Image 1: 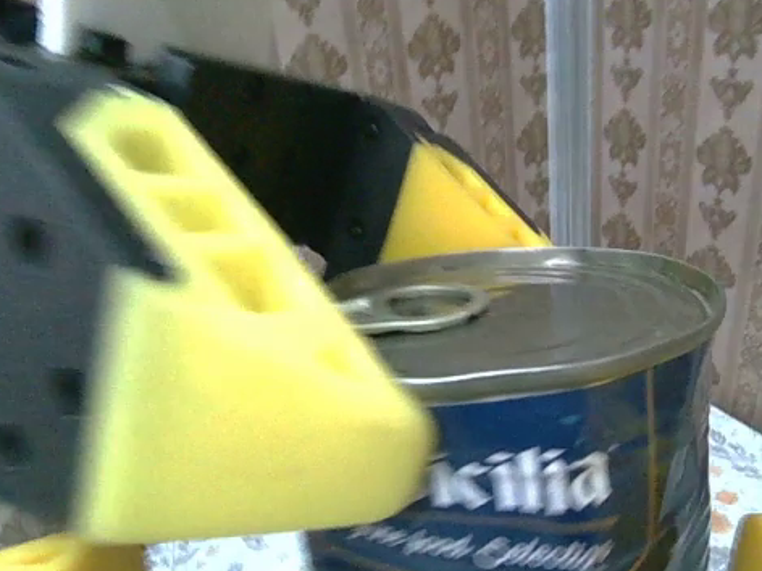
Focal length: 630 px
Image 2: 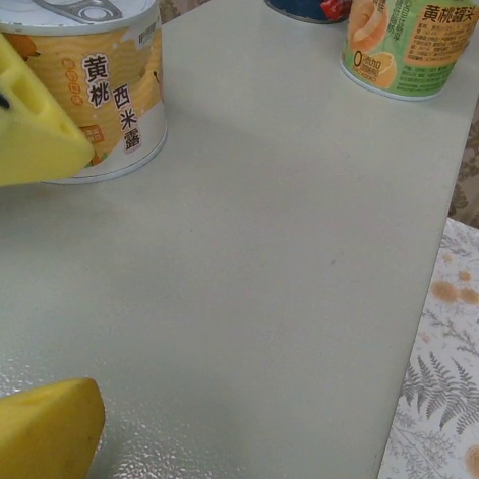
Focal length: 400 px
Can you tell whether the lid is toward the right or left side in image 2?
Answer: left
